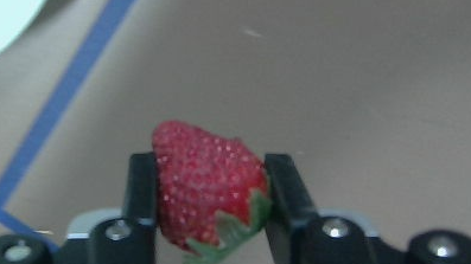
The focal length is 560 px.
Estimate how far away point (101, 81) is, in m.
0.245
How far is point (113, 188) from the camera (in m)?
0.267
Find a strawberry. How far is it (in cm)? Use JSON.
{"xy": [214, 201], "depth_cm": 13.1}
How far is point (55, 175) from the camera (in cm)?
27.2
